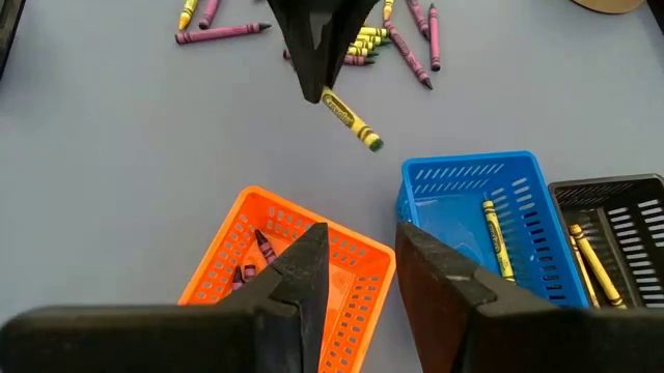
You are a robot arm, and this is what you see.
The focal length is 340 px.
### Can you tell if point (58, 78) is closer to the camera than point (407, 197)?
No

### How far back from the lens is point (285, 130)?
About 12.1 inches

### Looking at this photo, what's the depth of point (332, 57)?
About 8.0 inches

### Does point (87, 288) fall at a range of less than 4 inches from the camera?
No

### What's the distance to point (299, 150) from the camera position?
About 11.9 inches

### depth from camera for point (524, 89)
About 14.2 inches

